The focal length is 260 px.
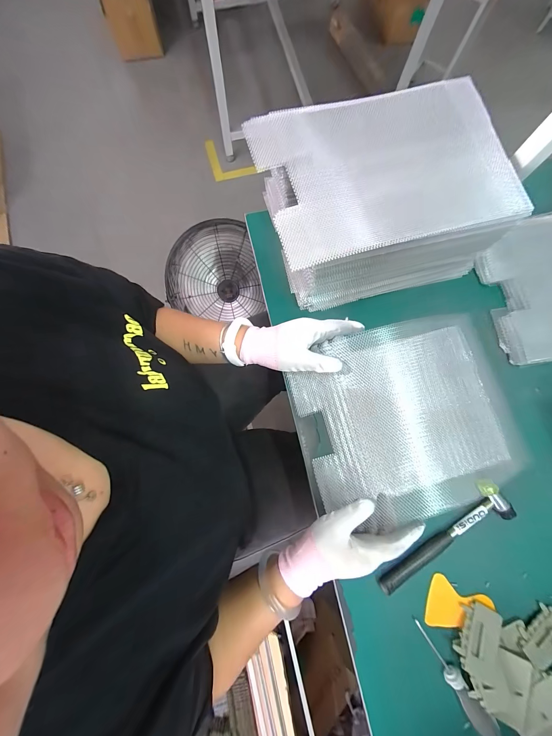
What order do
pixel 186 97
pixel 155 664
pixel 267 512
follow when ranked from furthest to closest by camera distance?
pixel 186 97, pixel 267 512, pixel 155 664

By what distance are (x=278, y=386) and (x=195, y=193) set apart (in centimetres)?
153.8

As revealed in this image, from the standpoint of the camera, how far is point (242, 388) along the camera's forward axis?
1.801 feet

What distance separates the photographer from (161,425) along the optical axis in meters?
0.274

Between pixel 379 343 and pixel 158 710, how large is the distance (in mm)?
494

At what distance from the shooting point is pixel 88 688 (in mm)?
161

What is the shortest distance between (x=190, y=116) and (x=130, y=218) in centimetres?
68.0

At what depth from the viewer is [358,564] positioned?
31.0 cm

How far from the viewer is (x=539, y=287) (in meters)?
0.483

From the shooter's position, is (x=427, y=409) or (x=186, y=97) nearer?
(x=427, y=409)

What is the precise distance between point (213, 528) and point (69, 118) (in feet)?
7.414

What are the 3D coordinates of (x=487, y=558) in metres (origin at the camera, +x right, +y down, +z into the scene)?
(0.345, 0.311, 0.429)

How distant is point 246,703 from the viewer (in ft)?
2.390

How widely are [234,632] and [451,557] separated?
353 millimetres

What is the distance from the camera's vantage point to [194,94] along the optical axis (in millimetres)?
1402

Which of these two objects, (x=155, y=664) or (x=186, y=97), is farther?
(x=186, y=97)

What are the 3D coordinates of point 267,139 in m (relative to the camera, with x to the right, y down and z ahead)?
(-0.012, -0.332, 0.382)

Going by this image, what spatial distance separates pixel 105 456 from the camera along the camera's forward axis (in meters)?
0.225

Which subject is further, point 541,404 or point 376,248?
point 541,404

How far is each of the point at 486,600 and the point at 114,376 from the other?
610mm

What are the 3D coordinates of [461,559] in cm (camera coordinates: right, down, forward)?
(30.1, 31.1, 42.8)

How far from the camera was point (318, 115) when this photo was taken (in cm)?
38.5

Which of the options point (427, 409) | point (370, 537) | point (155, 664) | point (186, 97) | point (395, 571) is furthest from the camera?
point (186, 97)
